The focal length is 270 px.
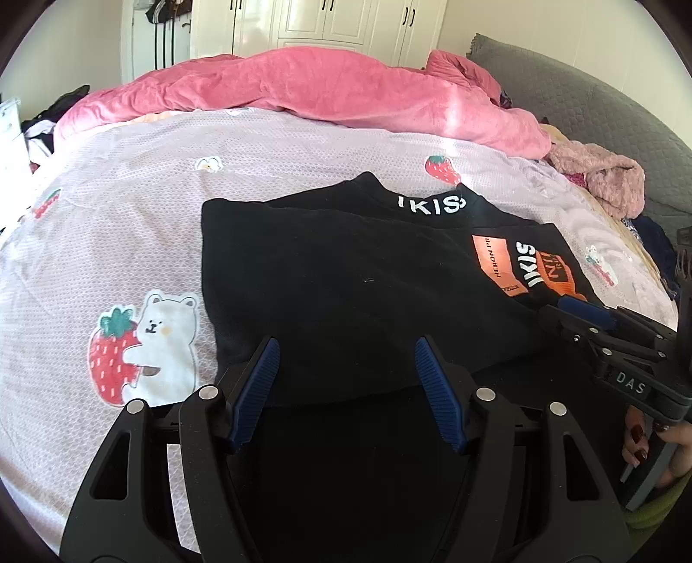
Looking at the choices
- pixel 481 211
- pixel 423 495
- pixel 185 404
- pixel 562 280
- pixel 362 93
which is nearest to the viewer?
pixel 185 404

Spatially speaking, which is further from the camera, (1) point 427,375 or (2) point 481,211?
(2) point 481,211

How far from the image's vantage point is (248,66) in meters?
0.403

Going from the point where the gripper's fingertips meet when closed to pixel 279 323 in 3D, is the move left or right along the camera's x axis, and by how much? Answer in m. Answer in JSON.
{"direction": "left", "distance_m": 0.037}

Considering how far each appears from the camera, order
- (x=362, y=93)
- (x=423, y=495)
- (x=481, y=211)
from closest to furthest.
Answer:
(x=423, y=495) → (x=481, y=211) → (x=362, y=93)

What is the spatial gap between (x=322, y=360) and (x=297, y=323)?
0.085ft

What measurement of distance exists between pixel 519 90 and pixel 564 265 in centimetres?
169.9

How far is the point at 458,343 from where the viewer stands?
0.510ft

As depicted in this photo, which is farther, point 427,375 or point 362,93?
point 362,93

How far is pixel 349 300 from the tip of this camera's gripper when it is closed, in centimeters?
3.0

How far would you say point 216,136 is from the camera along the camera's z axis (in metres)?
0.313

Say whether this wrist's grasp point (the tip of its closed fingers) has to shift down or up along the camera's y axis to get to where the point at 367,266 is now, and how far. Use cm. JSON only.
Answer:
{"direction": "up", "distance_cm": 4.0}

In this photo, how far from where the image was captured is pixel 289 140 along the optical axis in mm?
329

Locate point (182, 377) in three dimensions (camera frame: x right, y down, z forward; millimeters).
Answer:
(-94, 58, 124)

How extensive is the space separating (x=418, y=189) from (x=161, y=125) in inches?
17.21

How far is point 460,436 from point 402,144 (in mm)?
410

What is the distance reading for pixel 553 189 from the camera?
44.3 cm

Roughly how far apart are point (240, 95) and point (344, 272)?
48.1 centimetres

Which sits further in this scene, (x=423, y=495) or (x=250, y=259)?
(x=250, y=259)

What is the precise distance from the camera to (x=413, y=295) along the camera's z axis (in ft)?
0.545

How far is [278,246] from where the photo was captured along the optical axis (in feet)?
0.552

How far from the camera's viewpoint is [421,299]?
0.545 feet

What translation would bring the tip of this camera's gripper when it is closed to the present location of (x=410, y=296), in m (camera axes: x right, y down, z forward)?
(0.041, -0.022, 0.034)

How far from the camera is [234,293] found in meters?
0.153

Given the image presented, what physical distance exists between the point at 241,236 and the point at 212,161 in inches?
6.86

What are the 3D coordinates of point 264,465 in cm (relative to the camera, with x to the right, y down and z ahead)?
(-3.7, 8.5, 9.4)

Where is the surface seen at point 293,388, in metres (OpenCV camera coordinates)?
(-0.025, 0.053, 0.117)
